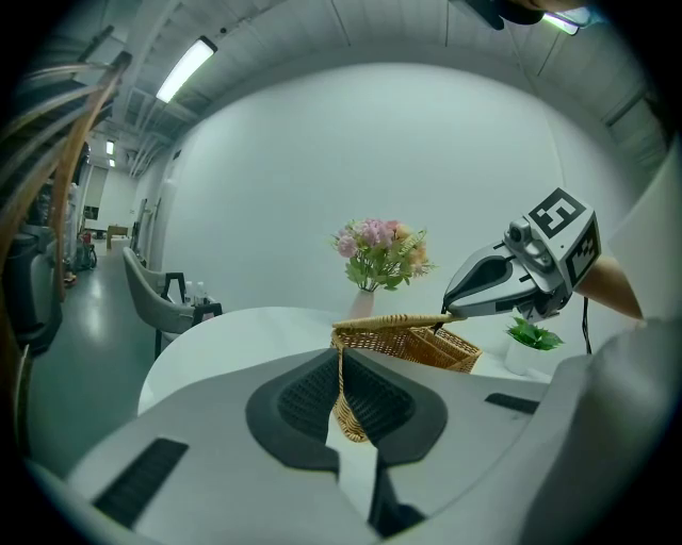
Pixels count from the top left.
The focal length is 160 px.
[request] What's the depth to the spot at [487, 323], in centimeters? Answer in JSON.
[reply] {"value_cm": 47.0}
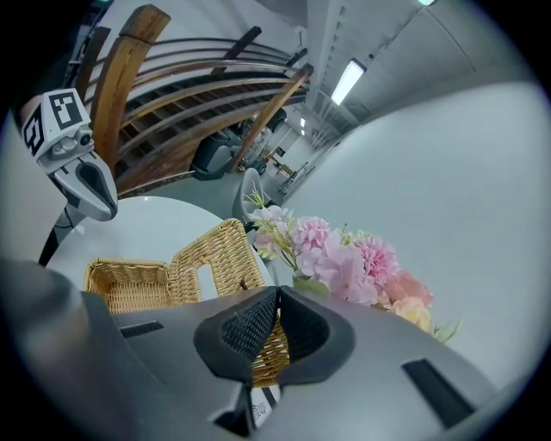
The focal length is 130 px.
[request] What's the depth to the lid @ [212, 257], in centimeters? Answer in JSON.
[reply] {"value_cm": 14.7}
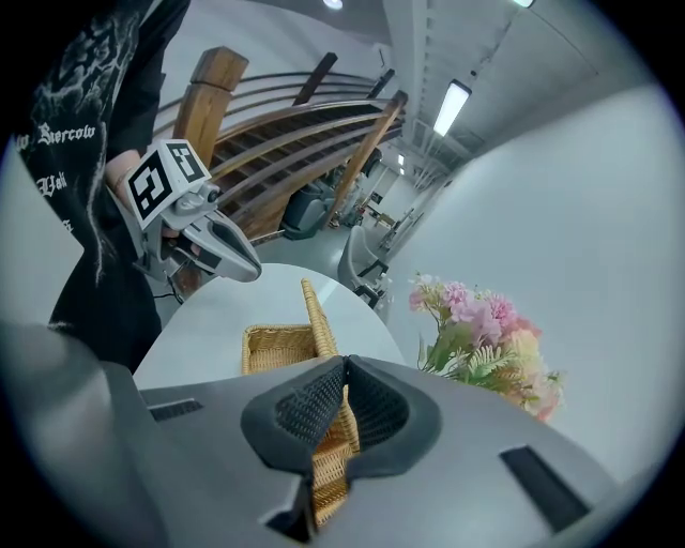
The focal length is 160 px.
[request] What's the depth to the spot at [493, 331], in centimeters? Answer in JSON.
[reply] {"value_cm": 14.4}
